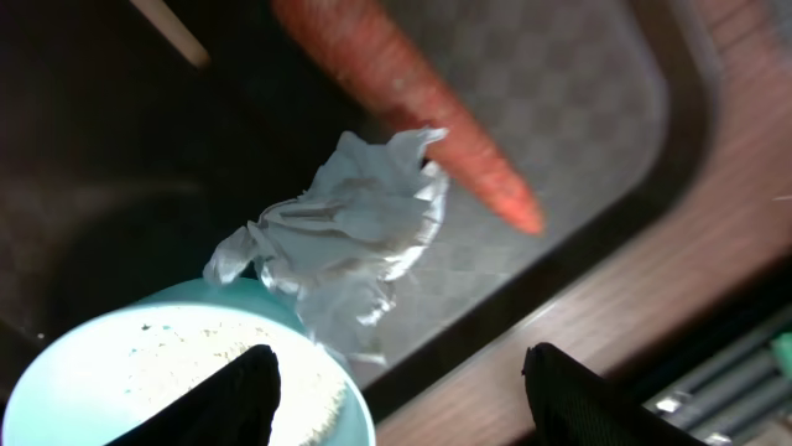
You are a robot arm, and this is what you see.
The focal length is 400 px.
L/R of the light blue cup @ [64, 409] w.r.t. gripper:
left
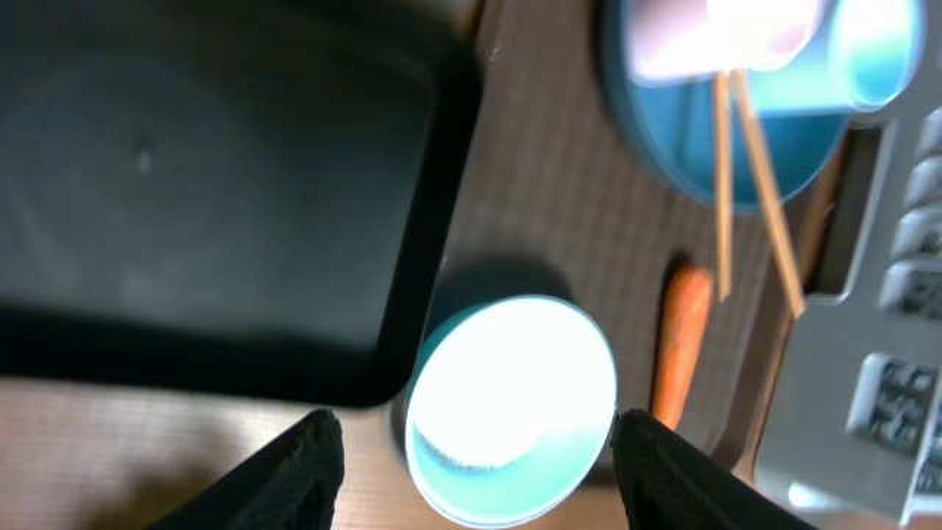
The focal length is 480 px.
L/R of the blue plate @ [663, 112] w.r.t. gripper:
right
